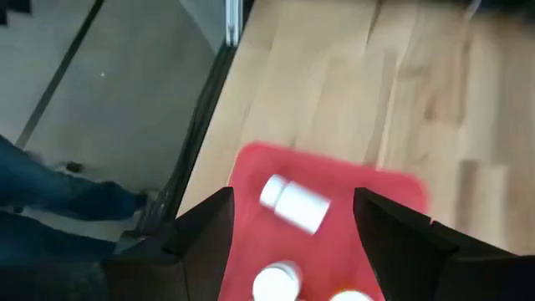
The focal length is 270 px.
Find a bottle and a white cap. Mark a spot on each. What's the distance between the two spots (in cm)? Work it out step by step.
Bottle: at (298, 204), depth ≈ 28.8 cm
White cap: at (276, 184), depth ≈ 29.9 cm
Difference across the image ≈ 3.0 cm
Depth difference = 29.9 − 28.8 = 1.1 cm
Straight-line distance = √(difference across the image² + depth difference²) = √(3.0² + 1.1²) = 3.2 cm
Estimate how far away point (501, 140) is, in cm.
31.1
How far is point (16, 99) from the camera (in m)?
1.622
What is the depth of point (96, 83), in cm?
156.1
